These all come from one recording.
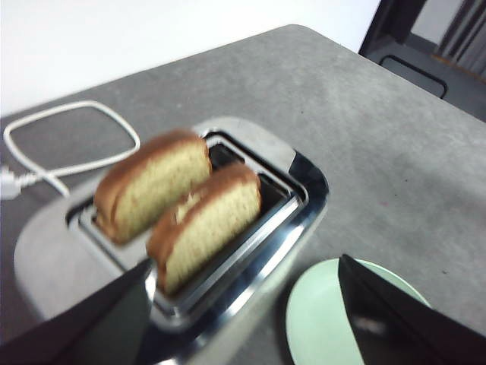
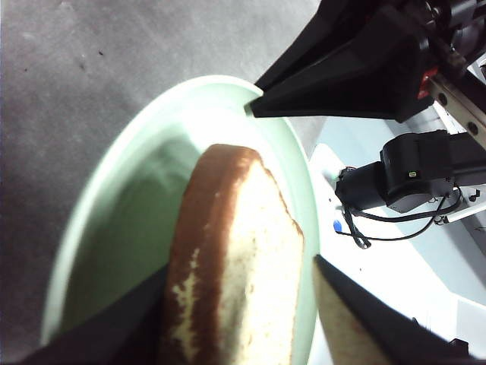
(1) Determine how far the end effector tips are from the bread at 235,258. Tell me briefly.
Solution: That's about 3cm.
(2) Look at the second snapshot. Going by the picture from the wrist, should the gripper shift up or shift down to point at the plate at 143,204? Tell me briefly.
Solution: Go up to aim at the plate at 143,204.
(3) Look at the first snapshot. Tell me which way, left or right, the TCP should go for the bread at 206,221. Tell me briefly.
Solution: From what I can see, left.
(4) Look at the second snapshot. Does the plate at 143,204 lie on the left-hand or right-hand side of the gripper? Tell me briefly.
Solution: Left for the plate at 143,204.
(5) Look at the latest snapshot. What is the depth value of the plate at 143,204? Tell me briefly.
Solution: The plate at 143,204 sits about 14cm away.
